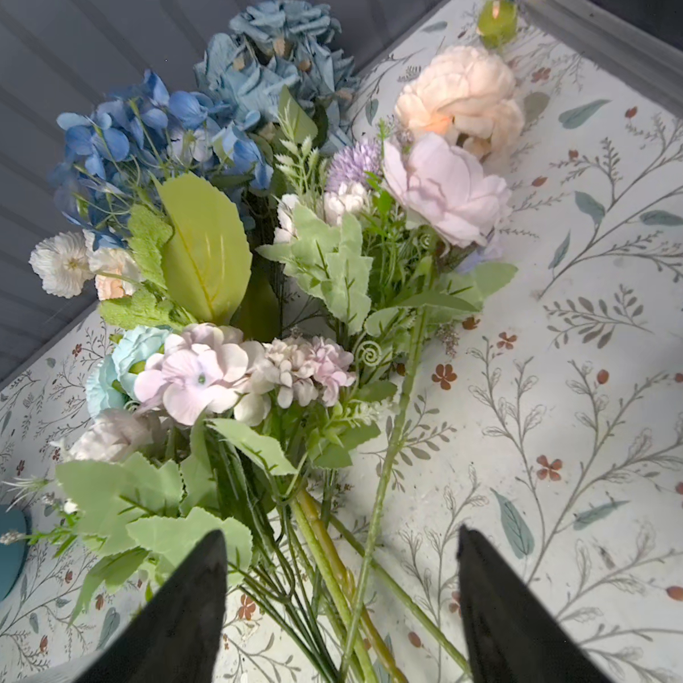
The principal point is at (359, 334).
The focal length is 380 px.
Query: Give me the signed offset of the big green leaf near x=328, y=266 from the camera along each of the axes x right, y up, z backward, in cm.
Result: [-1.0, 3.6, -22.4]
